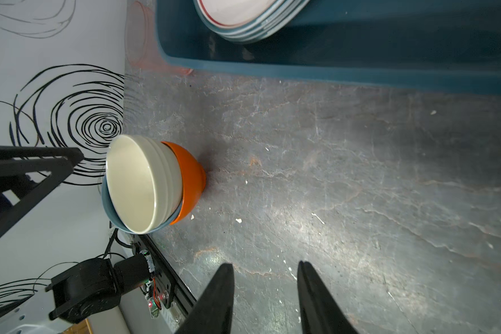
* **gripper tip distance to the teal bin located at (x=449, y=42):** 0.179 m
